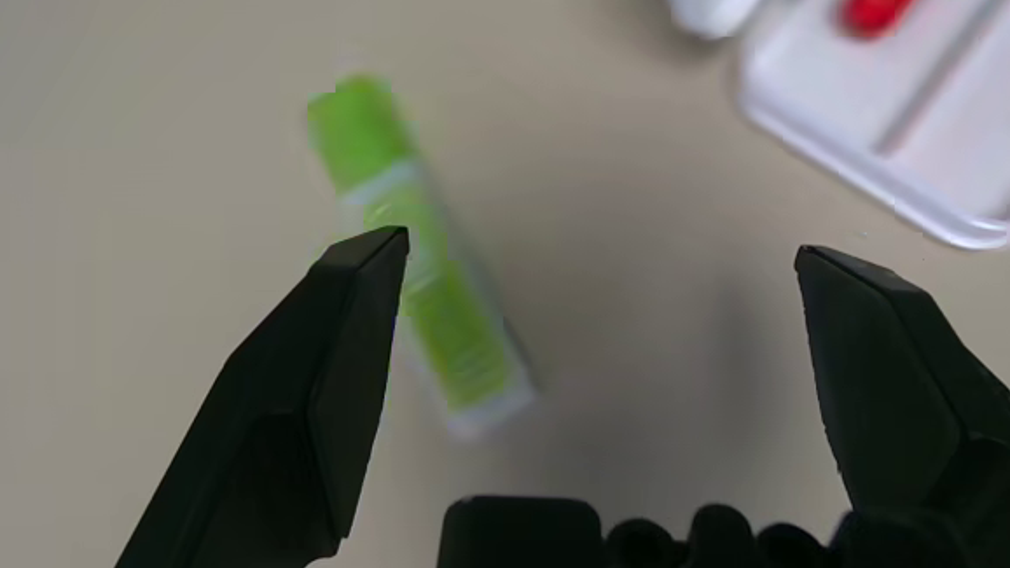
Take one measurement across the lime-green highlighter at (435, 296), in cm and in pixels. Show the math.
True size ≈ 10.7 cm
Endpoints: (335, 91), (497, 422)
Apparent size = sqrt((497 - 335)^2 + (422 - 91)^2) = 369 px
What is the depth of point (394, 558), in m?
0.178
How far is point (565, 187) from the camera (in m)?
0.194
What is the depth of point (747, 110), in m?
0.188
